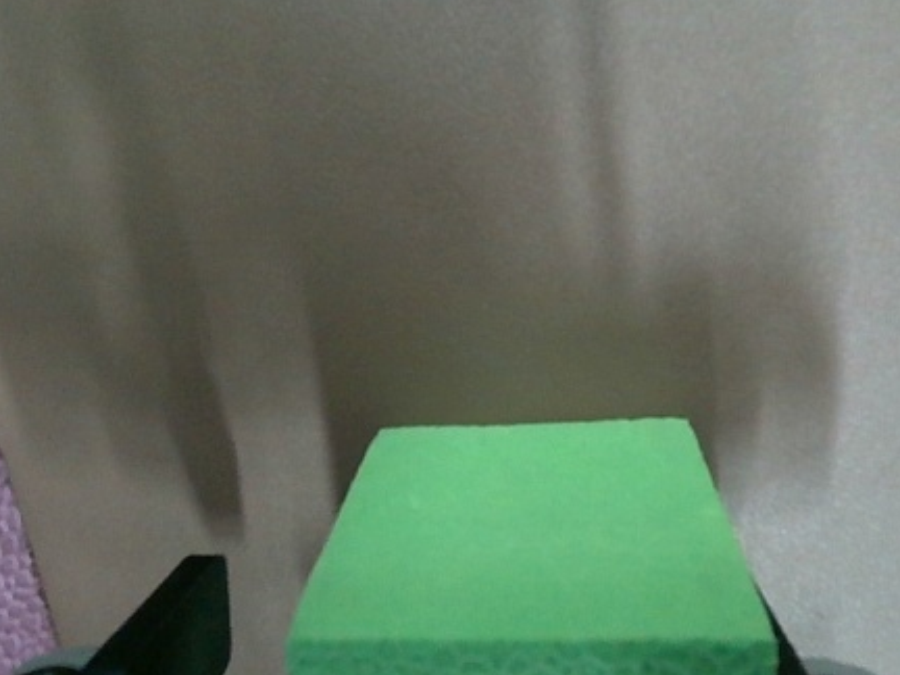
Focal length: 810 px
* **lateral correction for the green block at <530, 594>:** right
